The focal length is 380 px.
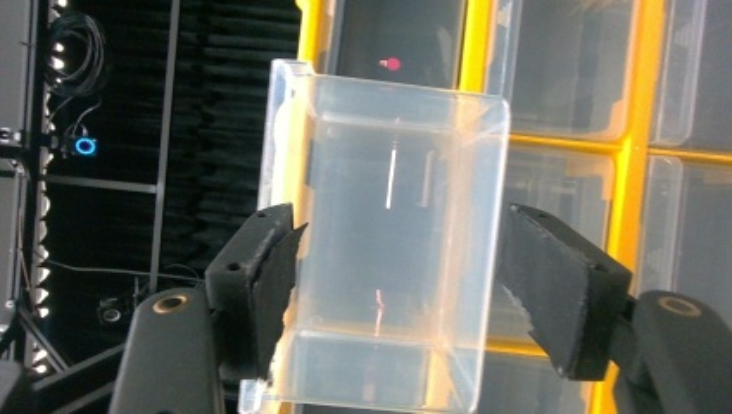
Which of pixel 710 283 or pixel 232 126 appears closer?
pixel 710 283

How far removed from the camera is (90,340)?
2.036 m

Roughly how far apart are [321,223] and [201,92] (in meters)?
2.152

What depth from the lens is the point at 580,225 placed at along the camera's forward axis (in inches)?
8.59

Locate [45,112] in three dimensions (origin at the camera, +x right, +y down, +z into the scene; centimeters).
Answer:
(-110.5, -32.6, 128.2)

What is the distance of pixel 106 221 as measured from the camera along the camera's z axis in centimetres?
208.6

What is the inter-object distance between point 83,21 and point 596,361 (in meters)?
1.746

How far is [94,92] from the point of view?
1292 mm

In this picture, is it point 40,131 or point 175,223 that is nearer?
point 40,131

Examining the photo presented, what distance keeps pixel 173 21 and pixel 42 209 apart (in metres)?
1.285

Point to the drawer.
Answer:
(397, 233)

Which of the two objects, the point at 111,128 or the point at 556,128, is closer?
the point at 556,128

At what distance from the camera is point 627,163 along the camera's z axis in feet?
0.687

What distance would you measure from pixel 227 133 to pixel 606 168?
211.0 cm

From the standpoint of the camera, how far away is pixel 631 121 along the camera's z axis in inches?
8.21

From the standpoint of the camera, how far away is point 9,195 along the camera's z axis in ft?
4.196

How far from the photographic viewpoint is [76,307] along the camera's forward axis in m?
2.028

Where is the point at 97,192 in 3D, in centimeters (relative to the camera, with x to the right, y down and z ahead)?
(-151.0, -8.5, 209.1)
